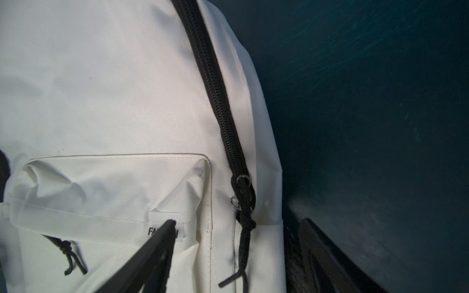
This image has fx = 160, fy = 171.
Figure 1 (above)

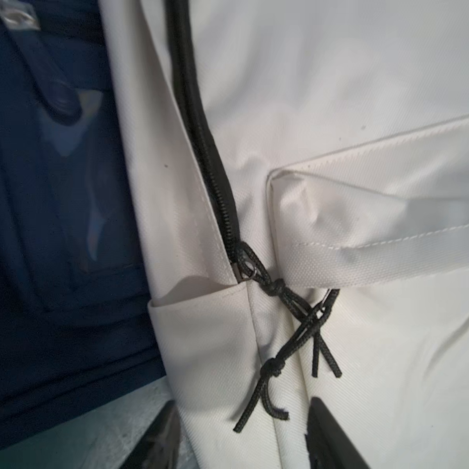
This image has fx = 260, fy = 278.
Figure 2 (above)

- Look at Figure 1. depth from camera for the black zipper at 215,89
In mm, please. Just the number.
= 107
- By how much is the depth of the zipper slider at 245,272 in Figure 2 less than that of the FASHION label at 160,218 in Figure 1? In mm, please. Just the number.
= 24
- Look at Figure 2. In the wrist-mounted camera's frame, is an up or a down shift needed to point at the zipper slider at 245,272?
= up
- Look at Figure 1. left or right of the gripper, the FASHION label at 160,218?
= left
